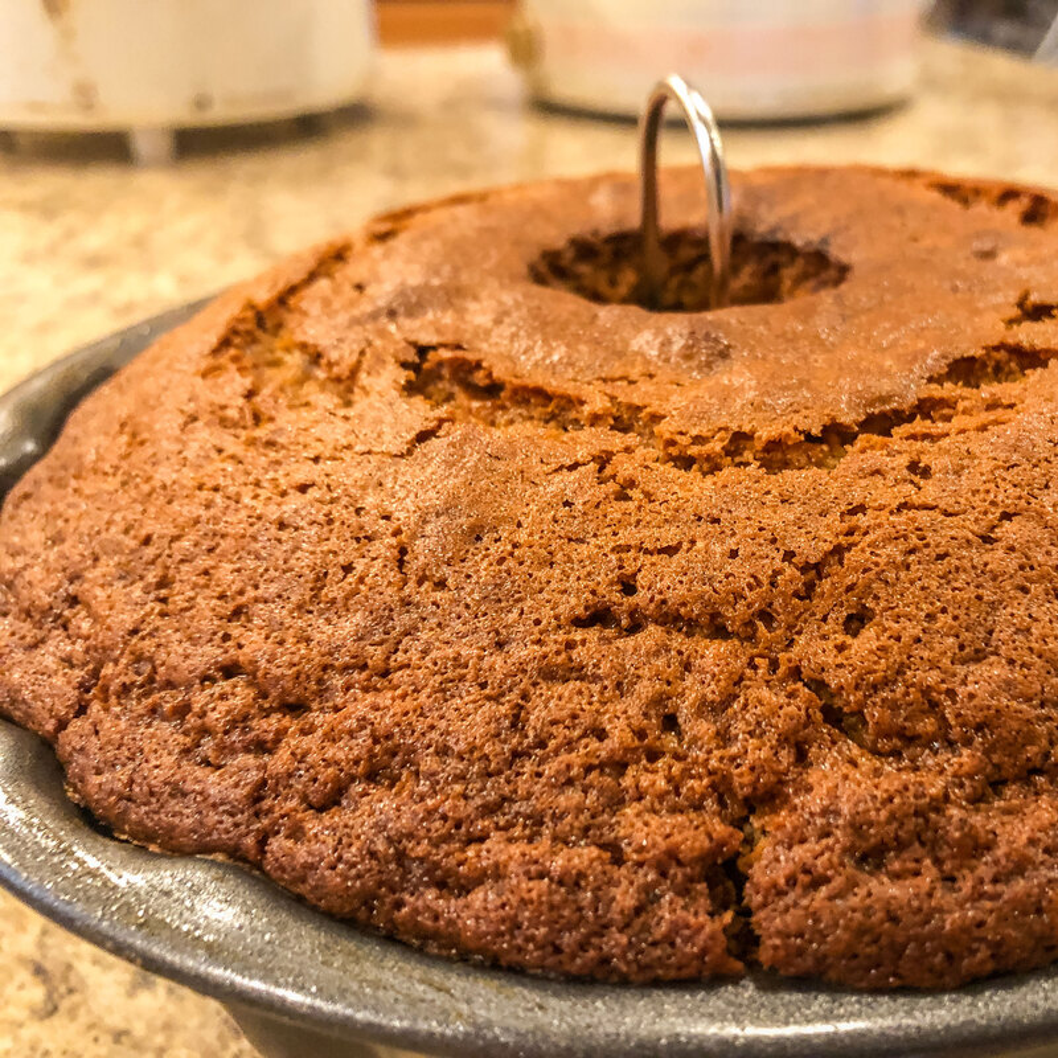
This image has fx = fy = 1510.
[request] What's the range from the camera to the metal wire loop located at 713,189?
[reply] Approximately 24.8 cm.
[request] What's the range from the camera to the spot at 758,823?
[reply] Approximately 18.8 cm.
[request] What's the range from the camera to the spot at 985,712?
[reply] Approximately 18.9 cm.
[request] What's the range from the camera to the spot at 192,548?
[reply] Approximately 21.4 cm.
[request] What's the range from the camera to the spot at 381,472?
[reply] Approximately 21.7 cm.
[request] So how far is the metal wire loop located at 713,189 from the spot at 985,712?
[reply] Approximately 10.4 cm.
